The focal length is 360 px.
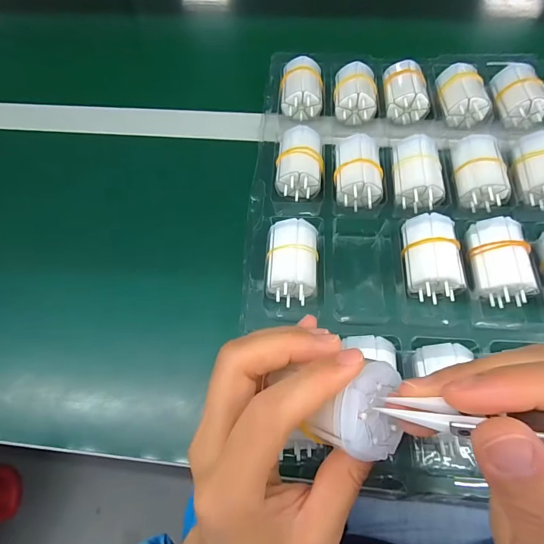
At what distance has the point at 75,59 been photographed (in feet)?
3.681

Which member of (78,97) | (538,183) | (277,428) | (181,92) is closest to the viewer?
(277,428)

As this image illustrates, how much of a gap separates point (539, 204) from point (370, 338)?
0.200 m

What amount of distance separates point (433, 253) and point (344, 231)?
0.078 metres

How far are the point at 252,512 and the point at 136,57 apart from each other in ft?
4.817

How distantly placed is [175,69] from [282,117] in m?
1.207

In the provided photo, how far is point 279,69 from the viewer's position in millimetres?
380

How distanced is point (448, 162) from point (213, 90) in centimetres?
136.0

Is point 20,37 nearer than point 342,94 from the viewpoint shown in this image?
No

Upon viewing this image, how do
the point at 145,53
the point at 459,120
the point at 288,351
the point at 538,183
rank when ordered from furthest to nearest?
1. the point at 145,53
2. the point at 459,120
3. the point at 538,183
4. the point at 288,351

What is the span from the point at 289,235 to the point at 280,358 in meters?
0.142

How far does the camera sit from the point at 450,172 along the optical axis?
0.317 metres

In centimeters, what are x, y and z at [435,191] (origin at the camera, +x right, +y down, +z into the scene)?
(13.6, -6.7, 30.2)

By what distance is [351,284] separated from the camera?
29.6 cm

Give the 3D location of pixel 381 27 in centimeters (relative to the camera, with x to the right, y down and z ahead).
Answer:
(17.8, -39.9, 59.5)

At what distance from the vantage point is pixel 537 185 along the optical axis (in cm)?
29.8

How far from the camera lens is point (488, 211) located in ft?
1.005

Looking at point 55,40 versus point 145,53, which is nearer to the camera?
point 55,40

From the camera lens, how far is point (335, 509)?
15.3 centimetres

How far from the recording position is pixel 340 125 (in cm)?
36.5

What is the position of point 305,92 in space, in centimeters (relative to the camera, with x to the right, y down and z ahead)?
(3.2, -17.1, 34.7)

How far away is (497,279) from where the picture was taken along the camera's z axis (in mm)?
263

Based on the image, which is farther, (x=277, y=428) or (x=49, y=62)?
(x=49, y=62)
